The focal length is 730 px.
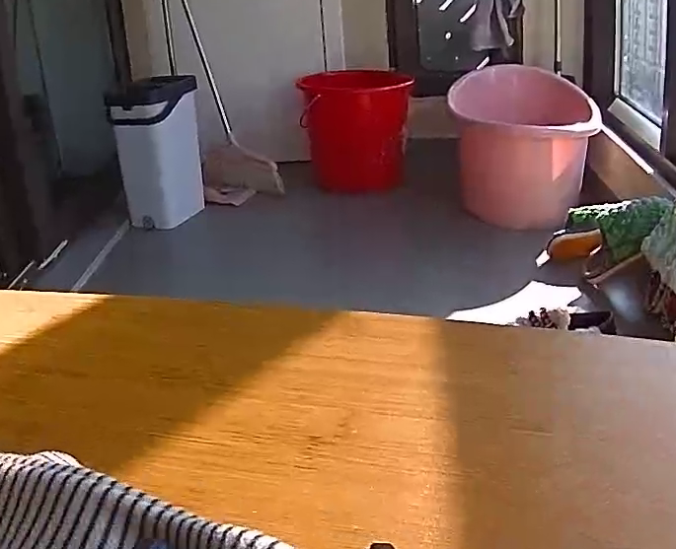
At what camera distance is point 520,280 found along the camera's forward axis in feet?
5.352

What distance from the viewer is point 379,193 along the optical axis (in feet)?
7.044

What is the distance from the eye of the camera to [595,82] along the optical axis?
2262 millimetres

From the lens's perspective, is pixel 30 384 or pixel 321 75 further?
pixel 321 75

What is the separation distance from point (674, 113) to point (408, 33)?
0.963 metres

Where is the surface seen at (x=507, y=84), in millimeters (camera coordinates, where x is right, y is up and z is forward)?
(512, 579, 2114)

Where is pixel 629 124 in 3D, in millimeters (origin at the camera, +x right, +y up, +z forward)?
(840, 451, 1973)

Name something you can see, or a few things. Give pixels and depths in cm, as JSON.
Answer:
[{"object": "wooden table", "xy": [451, 430], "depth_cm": 29.9}]

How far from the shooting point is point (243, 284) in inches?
65.89

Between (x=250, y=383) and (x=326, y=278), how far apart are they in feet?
4.421

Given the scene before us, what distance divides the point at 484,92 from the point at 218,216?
857mm

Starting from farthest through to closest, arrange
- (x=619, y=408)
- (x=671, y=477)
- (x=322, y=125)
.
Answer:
(x=322, y=125) > (x=619, y=408) > (x=671, y=477)

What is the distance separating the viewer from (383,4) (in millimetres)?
2276

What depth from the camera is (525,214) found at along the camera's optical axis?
1884mm

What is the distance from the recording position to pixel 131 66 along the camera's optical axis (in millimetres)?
2271

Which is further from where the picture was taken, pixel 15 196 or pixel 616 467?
pixel 15 196

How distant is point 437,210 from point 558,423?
1746 millimetres

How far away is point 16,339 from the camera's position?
390 mm
